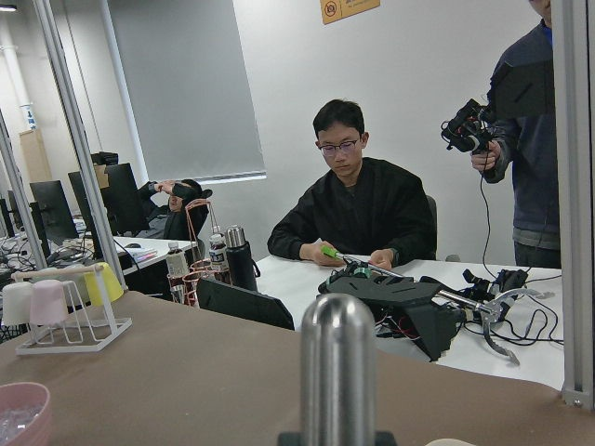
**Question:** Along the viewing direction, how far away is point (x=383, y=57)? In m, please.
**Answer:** Depth: 2.491 m.

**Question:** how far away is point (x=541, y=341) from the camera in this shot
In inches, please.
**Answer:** Looks like 34.4 in.

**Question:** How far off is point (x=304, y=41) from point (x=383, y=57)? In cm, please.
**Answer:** Around 58.7 cm, point to point.

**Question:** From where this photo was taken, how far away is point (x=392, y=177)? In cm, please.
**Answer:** 161.6 cm from the camera.

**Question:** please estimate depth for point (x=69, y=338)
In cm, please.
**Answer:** That's 101.7 cm.

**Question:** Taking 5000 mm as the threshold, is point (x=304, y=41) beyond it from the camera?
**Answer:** No

